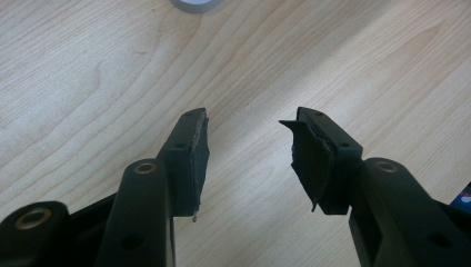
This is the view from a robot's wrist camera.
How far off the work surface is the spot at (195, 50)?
Its height is 0 mm.
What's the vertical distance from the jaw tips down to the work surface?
The drop is 68 mm.
